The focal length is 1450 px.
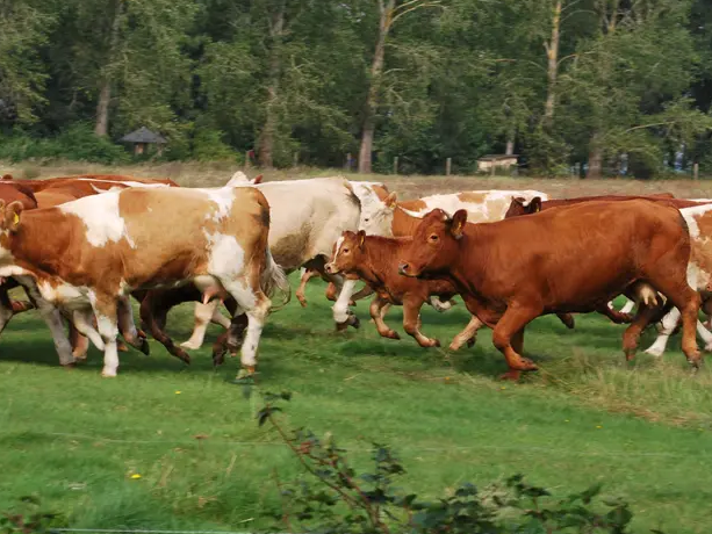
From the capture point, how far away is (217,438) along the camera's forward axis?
11.7 meters

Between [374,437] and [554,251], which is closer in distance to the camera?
[374,437]

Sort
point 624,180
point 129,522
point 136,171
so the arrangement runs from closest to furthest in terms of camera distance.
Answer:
point 129,522, point 136,171, point 624,180

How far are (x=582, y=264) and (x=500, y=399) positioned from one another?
8.42 feet

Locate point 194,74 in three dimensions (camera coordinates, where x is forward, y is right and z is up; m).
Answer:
(75.61, -8.41, 10.02)

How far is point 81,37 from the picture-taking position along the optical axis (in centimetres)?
6709

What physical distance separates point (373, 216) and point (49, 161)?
35837mm

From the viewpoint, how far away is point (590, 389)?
15.2 metres

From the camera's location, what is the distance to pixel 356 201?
20.0 m

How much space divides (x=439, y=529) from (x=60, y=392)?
848cm

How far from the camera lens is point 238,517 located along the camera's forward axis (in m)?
9.42

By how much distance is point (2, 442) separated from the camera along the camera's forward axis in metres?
11.1

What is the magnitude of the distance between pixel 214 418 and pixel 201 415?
0.64 feet

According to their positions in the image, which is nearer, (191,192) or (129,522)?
(129,522)

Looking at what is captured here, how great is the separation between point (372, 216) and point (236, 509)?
12.9m

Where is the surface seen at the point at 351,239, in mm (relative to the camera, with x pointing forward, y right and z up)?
(18286, -59, 344)

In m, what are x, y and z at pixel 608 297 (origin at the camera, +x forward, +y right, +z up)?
(17.08, 2.97, -0.36)

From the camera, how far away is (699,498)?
10.3m

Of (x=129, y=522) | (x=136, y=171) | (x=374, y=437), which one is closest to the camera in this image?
(x=129, y=522)

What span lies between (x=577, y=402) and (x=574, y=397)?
27cm

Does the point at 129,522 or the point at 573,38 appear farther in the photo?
the point at 573,38

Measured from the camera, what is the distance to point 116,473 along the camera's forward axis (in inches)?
405

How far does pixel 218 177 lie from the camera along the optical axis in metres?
49.0
